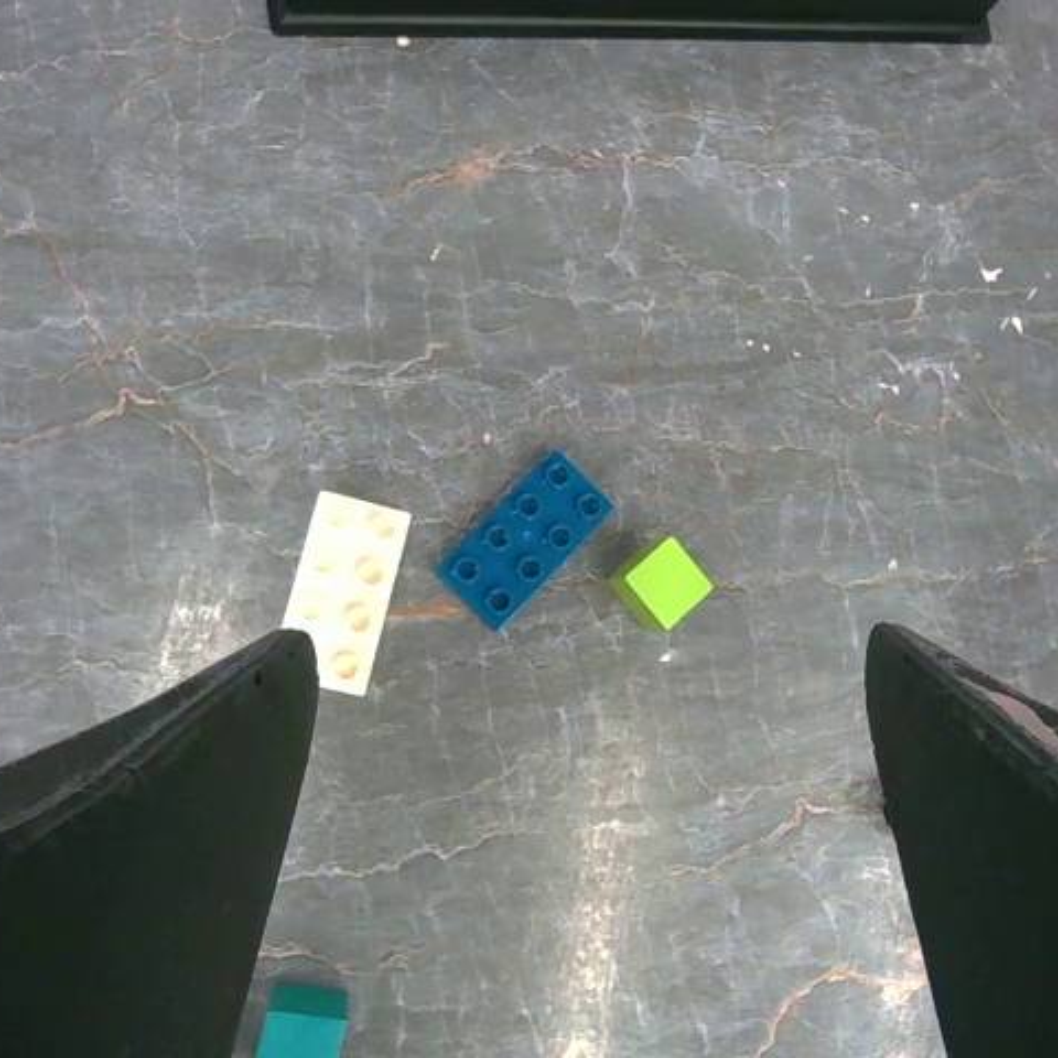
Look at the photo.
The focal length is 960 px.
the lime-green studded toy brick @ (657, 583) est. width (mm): 28
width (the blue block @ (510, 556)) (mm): 31
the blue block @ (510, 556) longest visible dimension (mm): 63
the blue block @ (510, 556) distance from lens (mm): 342
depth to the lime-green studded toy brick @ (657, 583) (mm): 341
